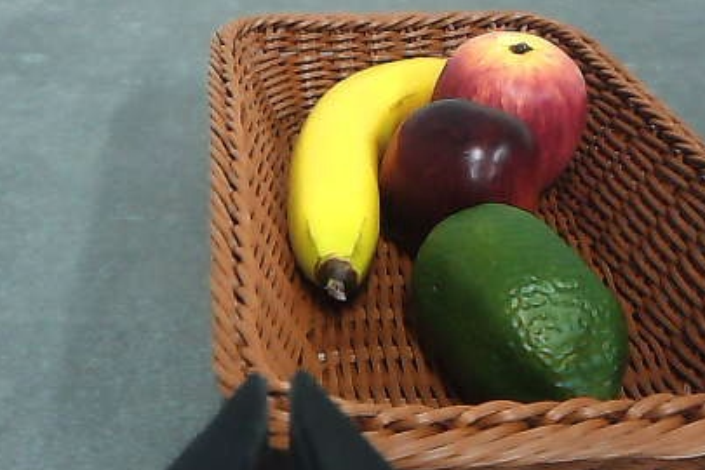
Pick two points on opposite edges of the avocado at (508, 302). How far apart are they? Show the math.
Actual span ≈ 6.5 cm
Opposite edges: (411, 302), (618, 302)
Span in the image = 618 − 411 = 207 px
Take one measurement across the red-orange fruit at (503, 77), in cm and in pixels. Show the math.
Actual span ≈ 6.6 cm
Opposite edges: (463, 44), (579, 141)
Span in the image = √((579 − 463)² + (141 − 44)²) = 151 px
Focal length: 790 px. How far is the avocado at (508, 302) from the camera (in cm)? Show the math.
Depth = focal length × actual span / span in the image = 790 × 6.5 / 207 = 24.8 cm
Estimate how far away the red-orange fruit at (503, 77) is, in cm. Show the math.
Depth = focal length × actual span / span in the image = 790 × 6.6 / 151 = 34.5 cm
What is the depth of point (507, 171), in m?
0.297
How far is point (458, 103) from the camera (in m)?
0.314
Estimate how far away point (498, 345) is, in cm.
23.5
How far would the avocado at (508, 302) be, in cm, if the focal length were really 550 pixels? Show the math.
Depth = focal length × actual span / span in the image = 550 × 6.5 / 207 = 17.3 cm
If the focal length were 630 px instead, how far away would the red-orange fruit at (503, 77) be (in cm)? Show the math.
Depth = focal length × actual span / span in the image = 630 × 6.6 / 151 = 27.5 cm
